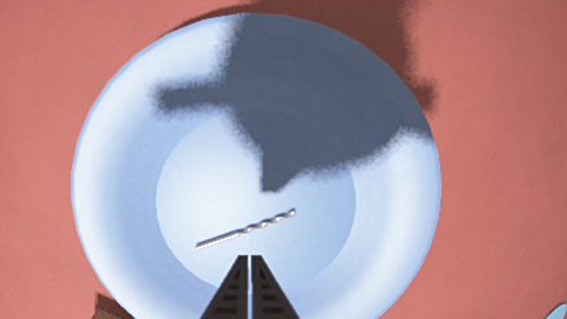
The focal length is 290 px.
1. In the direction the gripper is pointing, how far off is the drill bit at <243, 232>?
~1.6 inches
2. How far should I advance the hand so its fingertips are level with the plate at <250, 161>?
~1.7 inches
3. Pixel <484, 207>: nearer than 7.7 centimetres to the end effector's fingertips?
nope
